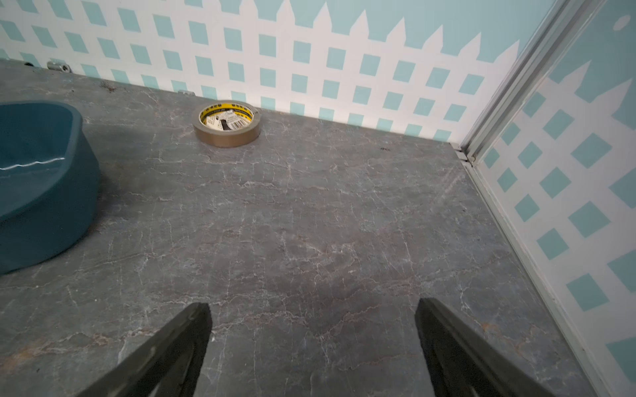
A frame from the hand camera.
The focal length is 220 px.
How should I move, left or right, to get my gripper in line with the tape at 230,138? left
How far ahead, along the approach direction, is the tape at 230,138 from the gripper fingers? 251 millimetres
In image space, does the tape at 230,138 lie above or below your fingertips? above
